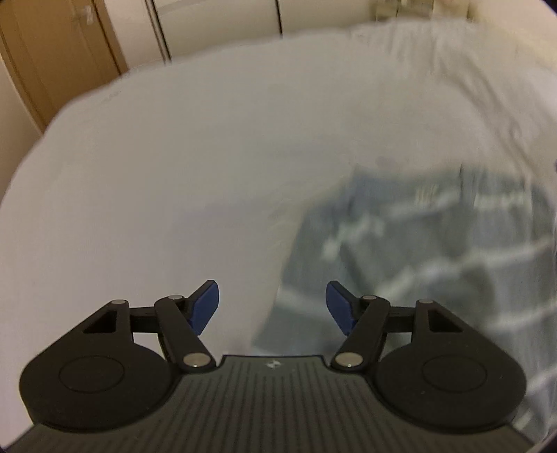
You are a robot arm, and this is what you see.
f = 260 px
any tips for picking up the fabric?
Pinch a raised fold or a loose edge and lift slowly so it doesn't slip or bunch up.

Of the point at column 244, row 361 and the point at column 332, row 65, which one is farther from the camera?
Farther: the point at column 332, row 65

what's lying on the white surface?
A rumpled grey-blue piece of fabric is lying on the white surface.

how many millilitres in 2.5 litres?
2500 ml

Distance of the point at column 227, row 59 from the lens?
Roughly 54.0 cm.

What distance is the point near column 180, row 174 from the camera at?
28.5 cm or so.

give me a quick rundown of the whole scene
A rumpled grey-blue cloth lies on a broad white surface, towards the right side of the view. Soft patches of light fall across it, and two black gripper fingers reach in from the bottom. Some brown, wood-like pieces show at the top left.

